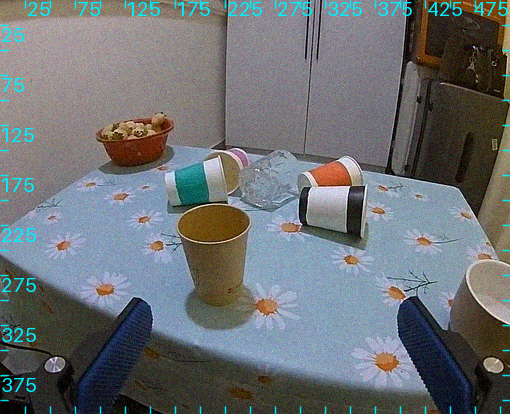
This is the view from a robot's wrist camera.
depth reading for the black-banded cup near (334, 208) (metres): 0.4
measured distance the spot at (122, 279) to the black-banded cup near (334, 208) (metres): 0.3
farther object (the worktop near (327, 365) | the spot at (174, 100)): spot at (174, 100)
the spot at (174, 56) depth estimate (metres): 1.3
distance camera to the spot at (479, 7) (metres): 0.9
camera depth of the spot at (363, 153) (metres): 1.7
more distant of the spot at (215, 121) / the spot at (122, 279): spot at (215, 121)
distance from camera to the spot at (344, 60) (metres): 1.5
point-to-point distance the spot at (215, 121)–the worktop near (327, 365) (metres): 1.7
